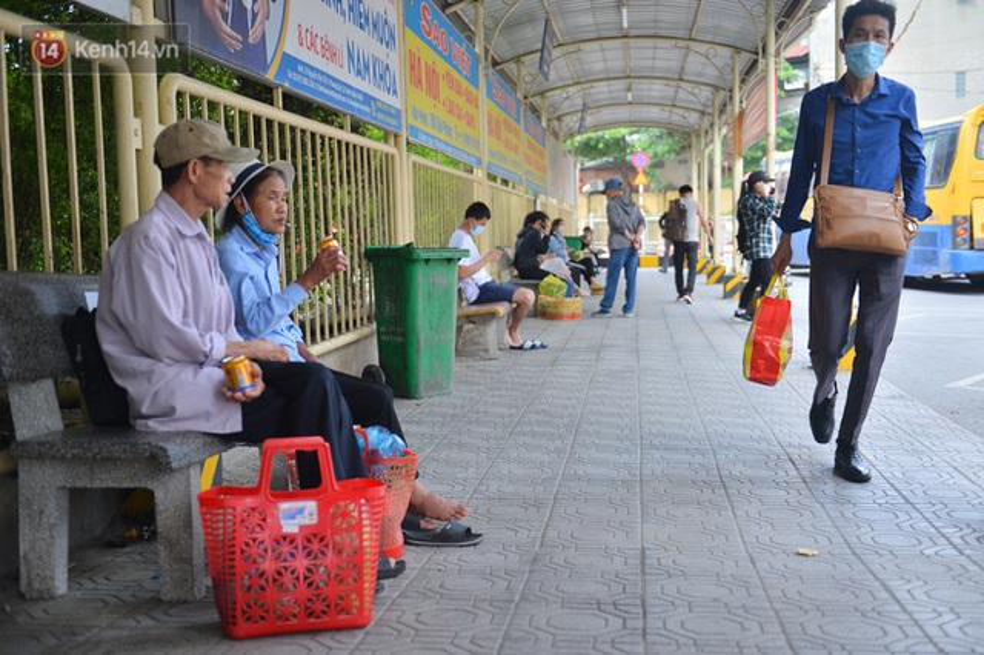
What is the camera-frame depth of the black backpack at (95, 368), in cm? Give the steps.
Edges: (77, 307), (116, 427)
Actual size across the line of sight ~ 42.0 cm
Size in the image = sqrt((116 - 77)**2 + (427 - 307)**2) = 126 px
Focal length ~ 1080 px
Distance = focal length * actual size / size in the image = 1080 * 42.0 / 126 = 360.0 cm
